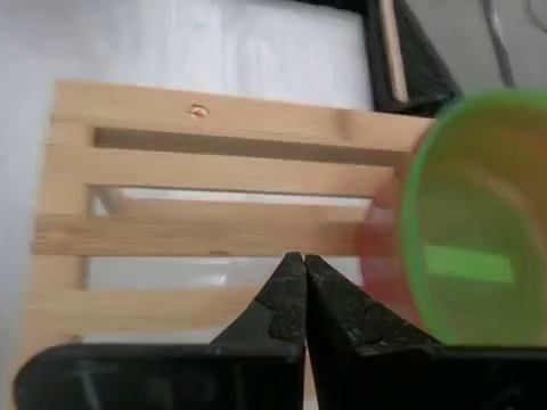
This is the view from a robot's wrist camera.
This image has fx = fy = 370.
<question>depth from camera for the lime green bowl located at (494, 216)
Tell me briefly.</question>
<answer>Estimated at 16.8 cm.</answer>
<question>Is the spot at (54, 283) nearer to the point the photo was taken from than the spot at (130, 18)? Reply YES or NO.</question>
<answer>YES</answer>
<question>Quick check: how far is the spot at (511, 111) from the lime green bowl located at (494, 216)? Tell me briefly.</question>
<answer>My estimate is 4.9 cm.</answer>
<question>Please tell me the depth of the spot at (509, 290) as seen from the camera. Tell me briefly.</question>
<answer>16.0 cm from the camera.</answer>
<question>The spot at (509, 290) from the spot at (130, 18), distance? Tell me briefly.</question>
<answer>Around 38.0 cm, point to point.</answer>
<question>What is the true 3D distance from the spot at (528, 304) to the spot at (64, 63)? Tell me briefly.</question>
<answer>Approximately 37.9 cm.</answer>
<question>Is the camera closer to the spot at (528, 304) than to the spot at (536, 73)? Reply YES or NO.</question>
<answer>YES</answer>
